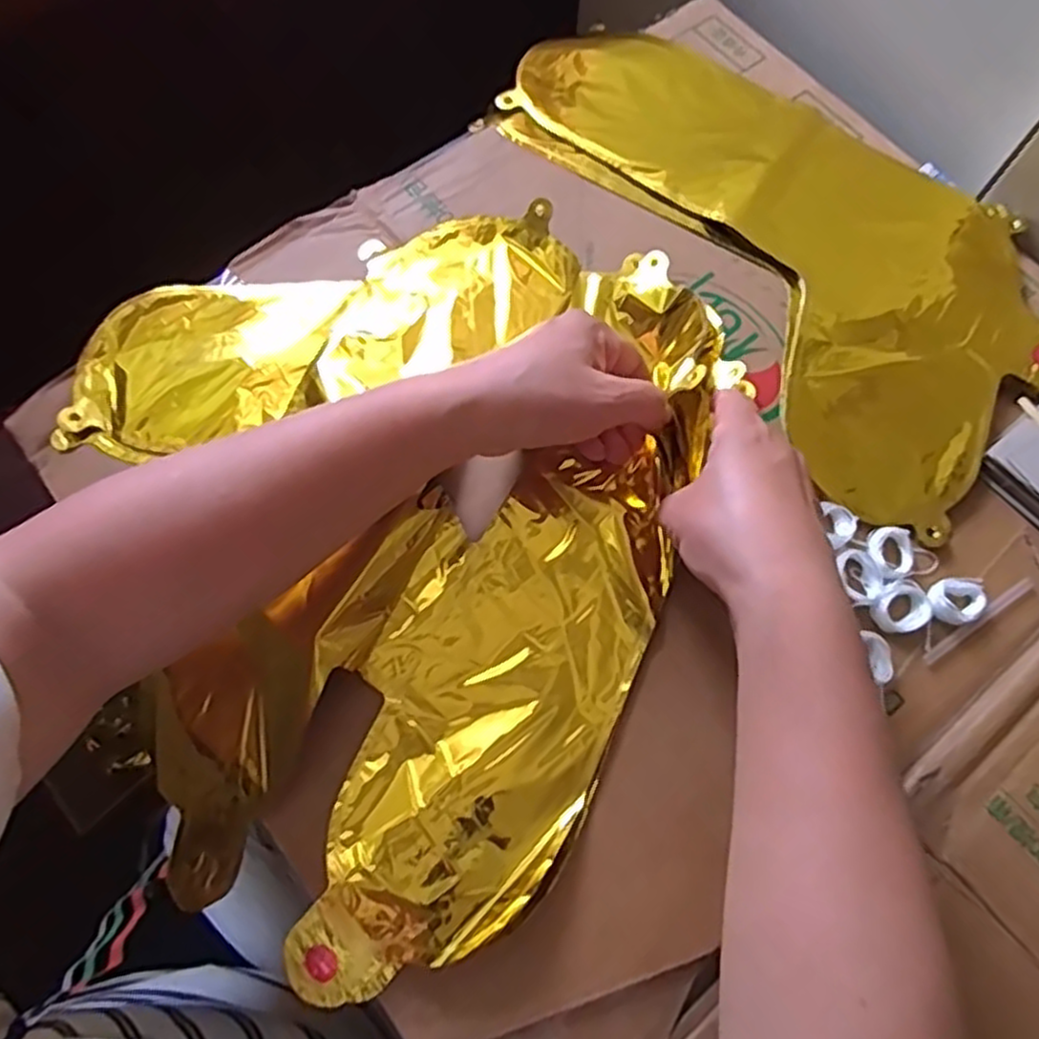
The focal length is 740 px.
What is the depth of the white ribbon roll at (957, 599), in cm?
39.9
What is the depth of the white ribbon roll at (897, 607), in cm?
39.6
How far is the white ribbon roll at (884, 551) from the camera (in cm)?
40.2
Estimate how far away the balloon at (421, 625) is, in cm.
40.3
